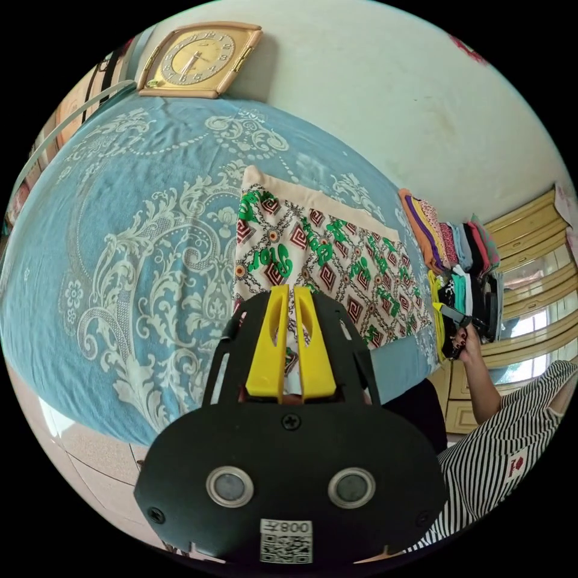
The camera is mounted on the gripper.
Operator: distance from camera to the point at 412,213 in centimetres? Reply in plain English.
Robot: Depth: 86.4 centimeters.
Operator: distance from camera to the point at 208,289 in centimetres? Reply in plain English.
Robot: Depth: 27.9 centimeters.
Operator: distance from camera to the point at 339,152 in centimetres? Reply in plain English.
Robot: Depth: 67.0 centimeters.
Operator: distance from camera to the point at 279,268 in centimetres? Reply in plain English.
Robot: Depth: 34.8 centimeters.
